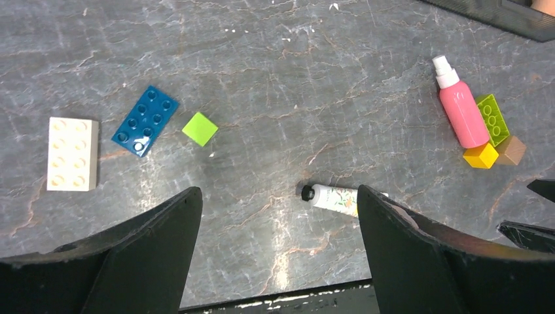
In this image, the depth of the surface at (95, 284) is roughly 0.063 meters.
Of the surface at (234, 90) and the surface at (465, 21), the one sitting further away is the surface at (465, 21).
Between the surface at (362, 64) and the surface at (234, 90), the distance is 0.157 meters.
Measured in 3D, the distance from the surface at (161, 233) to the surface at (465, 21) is 0.454 meters.
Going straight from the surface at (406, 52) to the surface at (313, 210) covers 0.230 meters.
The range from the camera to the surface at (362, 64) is 0.338 meters.
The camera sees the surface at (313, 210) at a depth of 0.329 meters.
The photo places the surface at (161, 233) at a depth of 0.098 meters.
